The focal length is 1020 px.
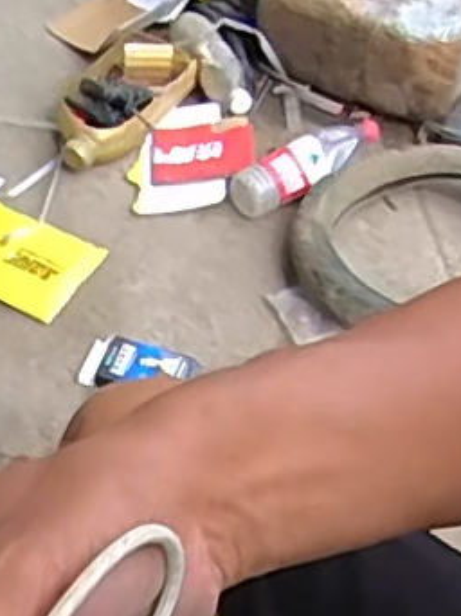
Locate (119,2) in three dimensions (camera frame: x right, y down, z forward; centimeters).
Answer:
(-17.9, -49.5, 162.4)

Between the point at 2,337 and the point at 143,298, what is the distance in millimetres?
183

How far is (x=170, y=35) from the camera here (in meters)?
1.550

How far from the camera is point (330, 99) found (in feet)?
4.917

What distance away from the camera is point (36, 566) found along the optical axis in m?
0.252

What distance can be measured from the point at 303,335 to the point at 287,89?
1.490ft

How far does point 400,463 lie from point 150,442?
0.333 feet

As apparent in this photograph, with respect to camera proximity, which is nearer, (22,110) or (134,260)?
(134,260)

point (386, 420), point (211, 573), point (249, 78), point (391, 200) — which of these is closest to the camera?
point (211, 573)

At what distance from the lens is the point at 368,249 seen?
4.294 ft

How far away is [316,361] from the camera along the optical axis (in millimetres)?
356

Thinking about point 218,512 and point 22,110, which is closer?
point 218,512

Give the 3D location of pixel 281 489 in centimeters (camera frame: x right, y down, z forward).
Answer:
(1.6, 5.7, 32.8)

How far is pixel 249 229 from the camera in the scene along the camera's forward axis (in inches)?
53.02

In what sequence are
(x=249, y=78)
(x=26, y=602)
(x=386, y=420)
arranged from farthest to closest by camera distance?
(x=249, y=78), (x=386, y=420), (x=26, y=602)

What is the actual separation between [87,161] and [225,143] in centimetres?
19.6

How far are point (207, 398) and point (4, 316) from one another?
0.968 m

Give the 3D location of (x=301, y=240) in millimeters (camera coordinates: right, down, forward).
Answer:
(87, -84, 1271)

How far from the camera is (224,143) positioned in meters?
1.426

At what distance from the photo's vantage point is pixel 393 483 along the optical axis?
0.357 m

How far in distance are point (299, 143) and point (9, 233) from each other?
0.403 m

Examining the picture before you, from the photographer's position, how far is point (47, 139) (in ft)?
4.797
